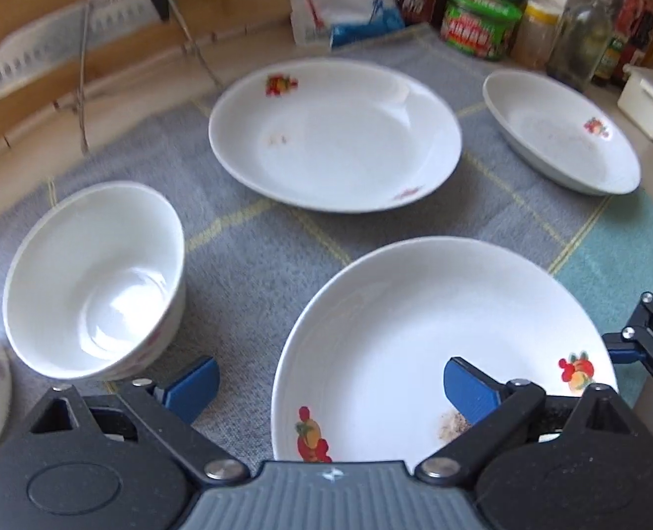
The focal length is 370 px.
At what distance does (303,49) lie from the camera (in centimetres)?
37.6

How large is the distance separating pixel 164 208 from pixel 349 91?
206 mm

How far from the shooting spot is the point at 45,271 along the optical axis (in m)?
0.163

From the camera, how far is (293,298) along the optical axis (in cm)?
20.4

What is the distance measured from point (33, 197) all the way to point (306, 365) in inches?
10.95

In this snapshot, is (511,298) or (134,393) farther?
(511,298)

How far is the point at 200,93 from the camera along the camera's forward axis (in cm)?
31.6

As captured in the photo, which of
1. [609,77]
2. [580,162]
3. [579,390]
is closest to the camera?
[579,390]

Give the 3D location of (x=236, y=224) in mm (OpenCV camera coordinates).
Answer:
(-58, -26, 230)

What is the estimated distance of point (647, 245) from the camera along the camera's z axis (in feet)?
0.809

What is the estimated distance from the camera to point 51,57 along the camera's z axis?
0.683ft

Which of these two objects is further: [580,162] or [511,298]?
[580,162]

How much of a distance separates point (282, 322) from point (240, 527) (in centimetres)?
15.2

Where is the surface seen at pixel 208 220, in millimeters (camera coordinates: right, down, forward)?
(-77, -29, 231)

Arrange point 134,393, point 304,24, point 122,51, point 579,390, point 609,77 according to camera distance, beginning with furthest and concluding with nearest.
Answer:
point 609,77 → point 304,24 → point 122,51 → point 579,390 → point 134,393

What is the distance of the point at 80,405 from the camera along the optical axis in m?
0.074

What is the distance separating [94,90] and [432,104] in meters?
0.362

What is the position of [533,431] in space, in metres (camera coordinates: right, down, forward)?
(0.056, 0.045, 0.080)

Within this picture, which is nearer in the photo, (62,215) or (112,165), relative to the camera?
(62,215)

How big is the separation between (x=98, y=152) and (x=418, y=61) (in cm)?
35.3

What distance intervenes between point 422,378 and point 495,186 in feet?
0.559

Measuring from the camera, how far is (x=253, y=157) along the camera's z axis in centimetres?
25.4

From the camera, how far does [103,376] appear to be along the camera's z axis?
13.5cm
